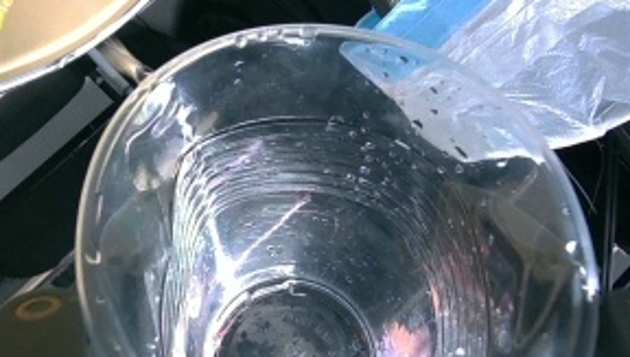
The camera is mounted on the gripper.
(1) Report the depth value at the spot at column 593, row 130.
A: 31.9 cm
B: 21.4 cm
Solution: B
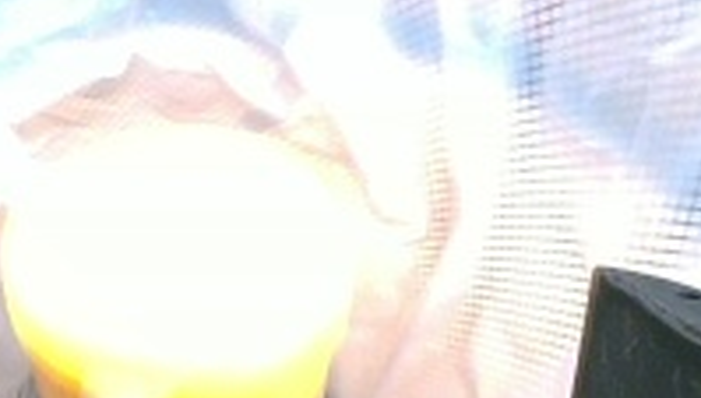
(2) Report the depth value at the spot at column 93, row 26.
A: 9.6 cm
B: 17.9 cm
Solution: B
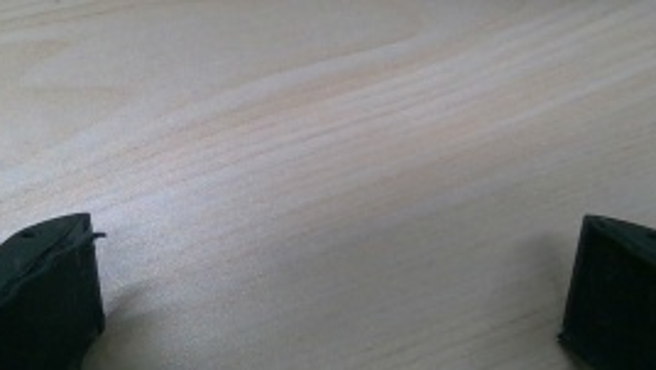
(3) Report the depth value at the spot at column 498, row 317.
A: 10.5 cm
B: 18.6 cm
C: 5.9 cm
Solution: A
